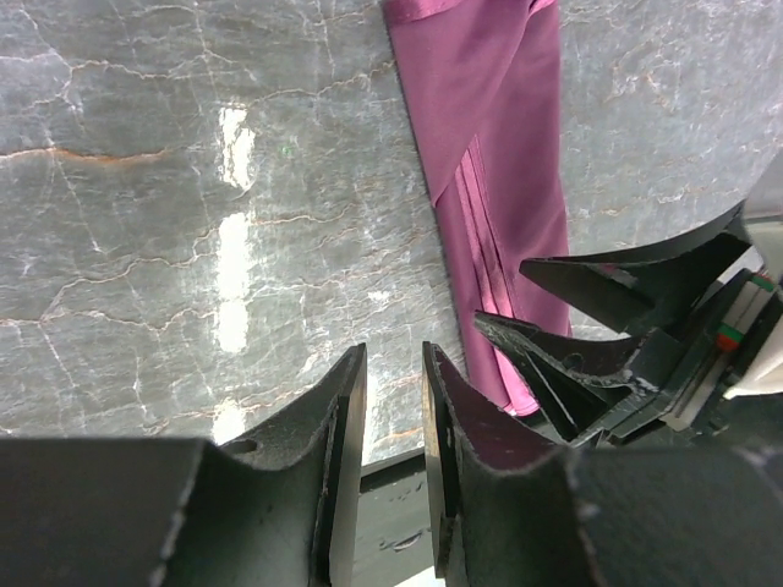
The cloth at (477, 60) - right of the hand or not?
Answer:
yep
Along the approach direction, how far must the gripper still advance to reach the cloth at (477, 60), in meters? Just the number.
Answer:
0.148
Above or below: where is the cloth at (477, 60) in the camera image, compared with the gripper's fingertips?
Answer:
above
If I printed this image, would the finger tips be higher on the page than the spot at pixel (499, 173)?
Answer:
nope
